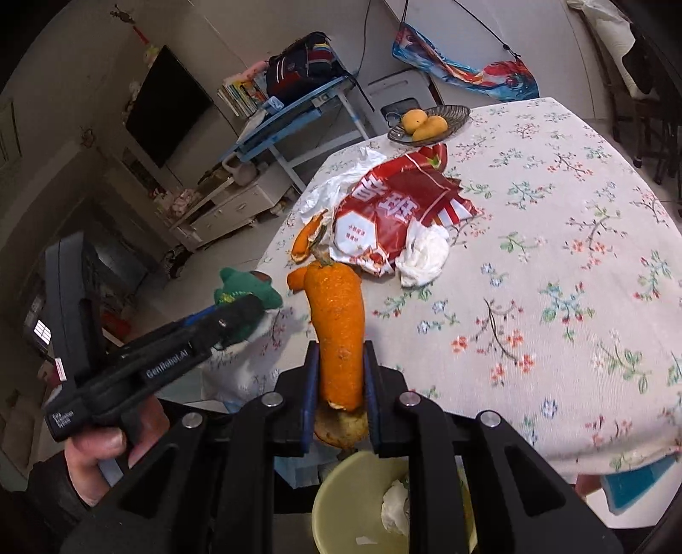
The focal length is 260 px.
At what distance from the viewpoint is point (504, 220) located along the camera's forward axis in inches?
7.17

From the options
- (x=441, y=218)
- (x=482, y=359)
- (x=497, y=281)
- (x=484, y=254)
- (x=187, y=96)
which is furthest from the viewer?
(x=187, y=96)

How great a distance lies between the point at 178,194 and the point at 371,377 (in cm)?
263.5

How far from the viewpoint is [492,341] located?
0.132 metres

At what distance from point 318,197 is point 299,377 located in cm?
29.6

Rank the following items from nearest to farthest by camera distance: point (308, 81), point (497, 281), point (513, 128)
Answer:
point (497, 281) < point (513, 128) < point (308, 81)

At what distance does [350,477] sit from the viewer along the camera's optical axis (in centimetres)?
29.8

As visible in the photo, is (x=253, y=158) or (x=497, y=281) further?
(x=253, y=158)

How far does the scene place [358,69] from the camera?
3.404ft

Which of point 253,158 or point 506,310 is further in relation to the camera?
point 253,158

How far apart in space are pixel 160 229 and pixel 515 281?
398.2 centimetres

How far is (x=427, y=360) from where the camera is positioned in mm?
149

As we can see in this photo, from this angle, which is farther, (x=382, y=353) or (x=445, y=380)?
(x=382, y=353)

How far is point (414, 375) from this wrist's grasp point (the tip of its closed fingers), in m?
0.050

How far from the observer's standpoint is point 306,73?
803mm

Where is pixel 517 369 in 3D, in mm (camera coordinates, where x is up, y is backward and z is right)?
(-45, -113, 95)

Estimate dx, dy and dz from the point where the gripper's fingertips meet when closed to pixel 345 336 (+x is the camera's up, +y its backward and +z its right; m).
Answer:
(0.014, 0.014, 0.001)

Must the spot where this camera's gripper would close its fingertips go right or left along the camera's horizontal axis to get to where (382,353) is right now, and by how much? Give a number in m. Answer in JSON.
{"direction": "right", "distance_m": 0.027}

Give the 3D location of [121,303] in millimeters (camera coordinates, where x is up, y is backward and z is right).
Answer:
(-284, -3178, -3611)

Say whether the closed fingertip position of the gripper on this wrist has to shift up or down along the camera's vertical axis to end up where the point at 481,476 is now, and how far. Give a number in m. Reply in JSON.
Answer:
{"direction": "down", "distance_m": 0.018}

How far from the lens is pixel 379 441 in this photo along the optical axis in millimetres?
66

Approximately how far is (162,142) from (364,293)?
260.2 cm

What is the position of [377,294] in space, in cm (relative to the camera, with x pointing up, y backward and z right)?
(-0.7, -21.0, 2.9)

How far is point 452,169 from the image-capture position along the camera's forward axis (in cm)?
26.8

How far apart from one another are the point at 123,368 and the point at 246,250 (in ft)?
5.541

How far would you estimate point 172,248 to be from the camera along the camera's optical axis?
289.5 centimetres

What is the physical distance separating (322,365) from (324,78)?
1154 millimetres
